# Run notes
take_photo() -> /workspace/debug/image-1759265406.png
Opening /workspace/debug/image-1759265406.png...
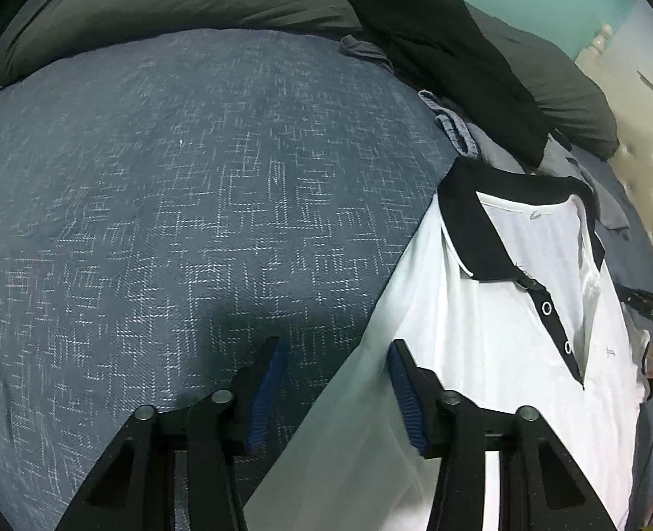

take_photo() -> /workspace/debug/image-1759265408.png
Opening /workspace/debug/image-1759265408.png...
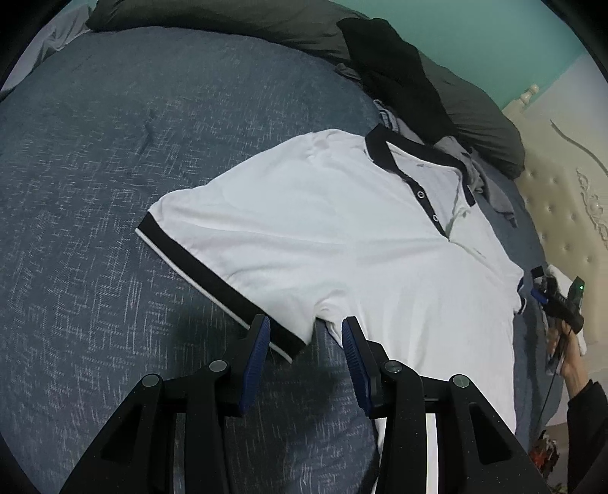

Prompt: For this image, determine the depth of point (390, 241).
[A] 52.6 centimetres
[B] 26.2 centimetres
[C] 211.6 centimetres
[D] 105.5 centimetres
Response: [B]

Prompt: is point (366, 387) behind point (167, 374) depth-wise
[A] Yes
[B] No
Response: [B]

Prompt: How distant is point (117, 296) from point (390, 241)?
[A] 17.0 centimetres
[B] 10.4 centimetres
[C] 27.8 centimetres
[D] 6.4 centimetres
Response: [C]

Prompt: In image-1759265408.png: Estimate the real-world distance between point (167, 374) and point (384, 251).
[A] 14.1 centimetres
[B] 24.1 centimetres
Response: [B]

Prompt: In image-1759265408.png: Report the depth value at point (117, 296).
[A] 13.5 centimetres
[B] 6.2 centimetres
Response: [A]

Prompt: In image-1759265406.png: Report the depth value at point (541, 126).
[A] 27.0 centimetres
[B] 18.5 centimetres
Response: [A]

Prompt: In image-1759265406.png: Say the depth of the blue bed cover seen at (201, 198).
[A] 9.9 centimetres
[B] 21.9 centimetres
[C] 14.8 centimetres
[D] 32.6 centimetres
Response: [C]

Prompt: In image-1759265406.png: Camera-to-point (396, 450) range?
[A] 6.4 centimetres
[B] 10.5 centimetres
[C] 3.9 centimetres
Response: [B]

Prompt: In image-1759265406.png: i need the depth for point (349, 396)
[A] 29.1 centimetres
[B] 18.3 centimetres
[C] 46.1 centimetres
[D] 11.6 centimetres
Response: [D]

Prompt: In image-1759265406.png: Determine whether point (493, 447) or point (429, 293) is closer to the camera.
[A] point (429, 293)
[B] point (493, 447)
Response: [B]

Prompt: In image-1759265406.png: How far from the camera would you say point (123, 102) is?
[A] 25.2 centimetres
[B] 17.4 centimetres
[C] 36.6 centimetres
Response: [B]

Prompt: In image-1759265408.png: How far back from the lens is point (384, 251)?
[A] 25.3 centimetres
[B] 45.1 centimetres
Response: [A]

